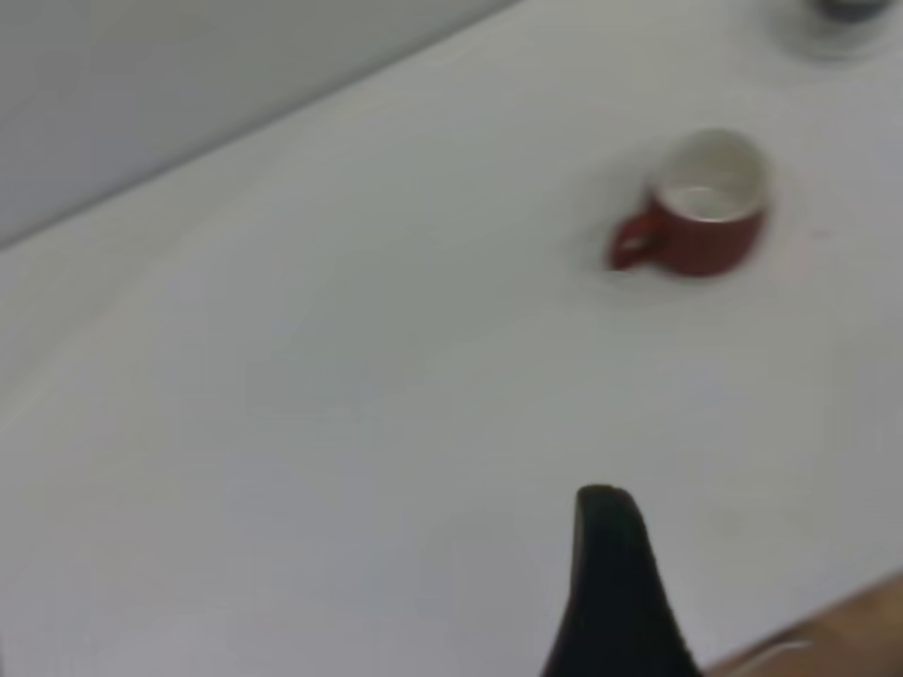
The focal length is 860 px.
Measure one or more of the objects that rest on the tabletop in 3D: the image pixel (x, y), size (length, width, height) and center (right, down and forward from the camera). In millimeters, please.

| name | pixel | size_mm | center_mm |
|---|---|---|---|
| red mug | [707, 209] | [104, 86, 76] | [181, -98, 658] |

